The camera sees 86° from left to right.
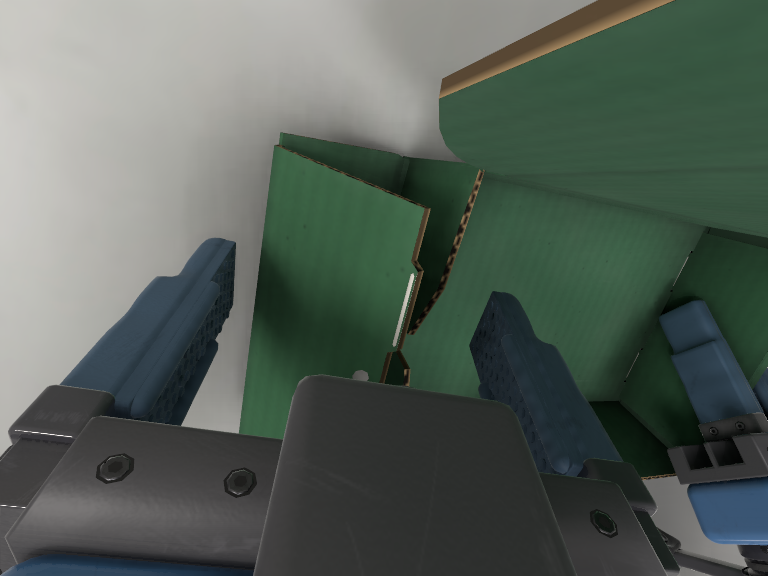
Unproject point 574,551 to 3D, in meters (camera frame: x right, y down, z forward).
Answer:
(0.030, 0.042, 0.065)

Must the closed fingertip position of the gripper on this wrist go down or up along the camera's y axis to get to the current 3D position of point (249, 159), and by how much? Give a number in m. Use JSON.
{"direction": "up", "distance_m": 0.060}

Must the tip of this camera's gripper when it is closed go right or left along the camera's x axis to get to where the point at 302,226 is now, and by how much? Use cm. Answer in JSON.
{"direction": "left", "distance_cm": 1.9}

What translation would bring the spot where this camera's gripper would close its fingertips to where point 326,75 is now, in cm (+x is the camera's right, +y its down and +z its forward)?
(-1.6, -9.4, 1.7)

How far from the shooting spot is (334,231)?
12.9 centimetres

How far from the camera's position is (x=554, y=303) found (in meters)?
0.266

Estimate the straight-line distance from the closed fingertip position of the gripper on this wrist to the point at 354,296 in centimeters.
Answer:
3.0

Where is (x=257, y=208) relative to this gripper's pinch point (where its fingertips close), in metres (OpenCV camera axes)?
(-0.050, -0.040, 0.031)

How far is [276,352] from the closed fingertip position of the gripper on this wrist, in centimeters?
3.9

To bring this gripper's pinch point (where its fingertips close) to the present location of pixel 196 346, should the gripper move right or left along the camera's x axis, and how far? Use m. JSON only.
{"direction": "left", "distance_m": 0.046}

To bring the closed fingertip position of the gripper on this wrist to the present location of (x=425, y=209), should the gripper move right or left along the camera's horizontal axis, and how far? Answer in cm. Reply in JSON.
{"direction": "right", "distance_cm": 1.9}

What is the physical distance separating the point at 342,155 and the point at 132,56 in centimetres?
8.4

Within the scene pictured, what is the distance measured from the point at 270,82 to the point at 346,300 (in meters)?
0.103

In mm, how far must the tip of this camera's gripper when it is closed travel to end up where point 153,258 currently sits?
100

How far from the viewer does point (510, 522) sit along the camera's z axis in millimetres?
43

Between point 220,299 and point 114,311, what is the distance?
88mm

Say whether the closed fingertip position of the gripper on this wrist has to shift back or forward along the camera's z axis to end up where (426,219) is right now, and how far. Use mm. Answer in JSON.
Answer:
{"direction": "back", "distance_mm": 48}

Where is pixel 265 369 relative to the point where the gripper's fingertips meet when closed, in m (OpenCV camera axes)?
(-0.039, 0.029, 0.007)

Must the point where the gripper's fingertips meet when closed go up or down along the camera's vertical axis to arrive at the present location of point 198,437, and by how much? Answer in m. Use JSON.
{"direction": "down", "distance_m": 0.021}

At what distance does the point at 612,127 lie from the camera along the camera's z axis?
6.2cm
